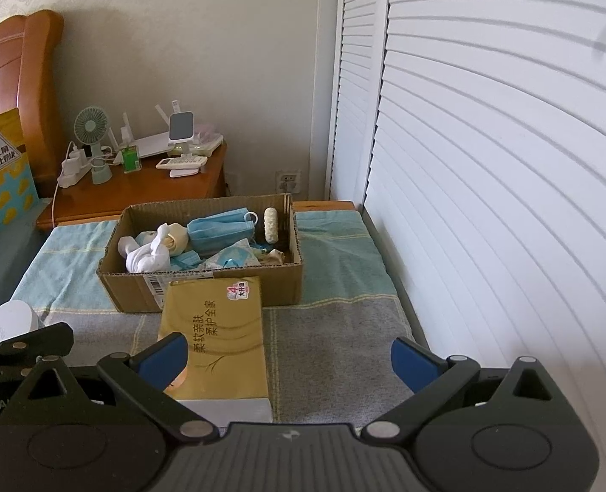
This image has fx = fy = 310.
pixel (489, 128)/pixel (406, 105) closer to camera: pixel (489, 128)
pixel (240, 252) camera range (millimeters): 339
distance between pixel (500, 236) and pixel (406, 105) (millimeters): 226
